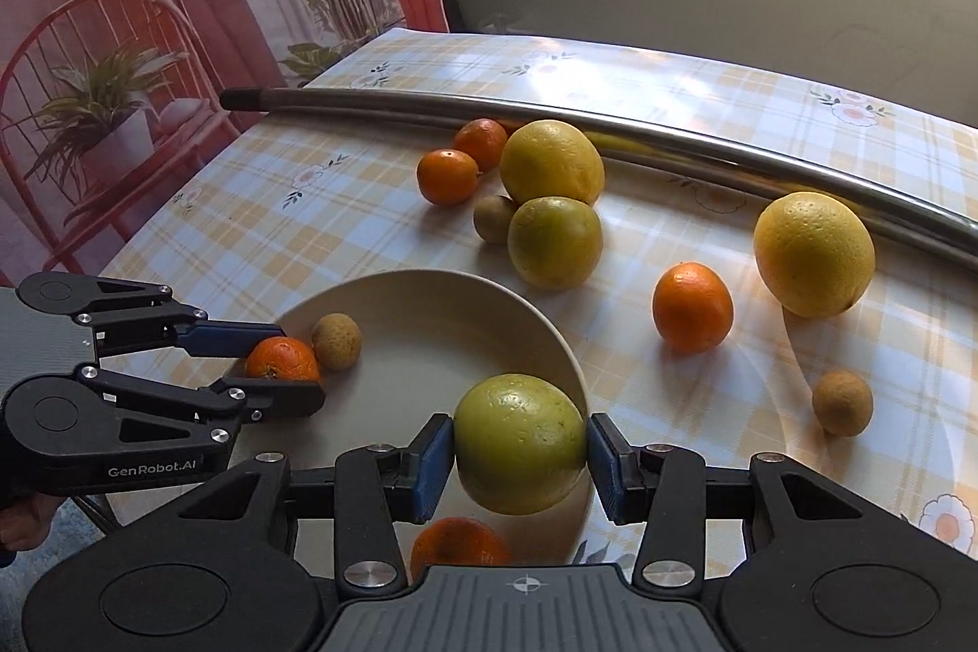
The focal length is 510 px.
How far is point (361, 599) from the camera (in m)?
0.053
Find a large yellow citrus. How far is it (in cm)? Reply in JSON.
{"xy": [813, 250], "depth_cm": 18.6}
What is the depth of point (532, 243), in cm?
23.7
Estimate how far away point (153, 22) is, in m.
0.577
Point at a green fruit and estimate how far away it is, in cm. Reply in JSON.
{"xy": [518, 431], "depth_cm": 12.0}
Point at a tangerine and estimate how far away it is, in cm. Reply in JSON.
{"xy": [692, 302], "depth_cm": 20.4}
